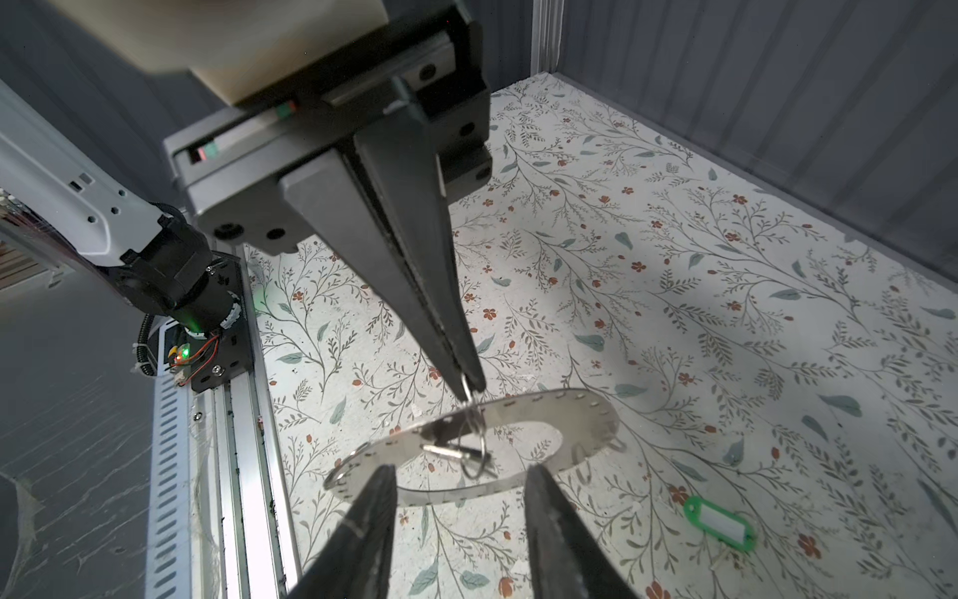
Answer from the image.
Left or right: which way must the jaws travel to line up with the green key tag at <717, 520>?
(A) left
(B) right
B
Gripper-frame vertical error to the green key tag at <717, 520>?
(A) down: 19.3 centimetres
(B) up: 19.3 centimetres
A
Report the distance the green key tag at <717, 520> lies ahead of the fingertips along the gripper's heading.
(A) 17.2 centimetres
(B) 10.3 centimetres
B
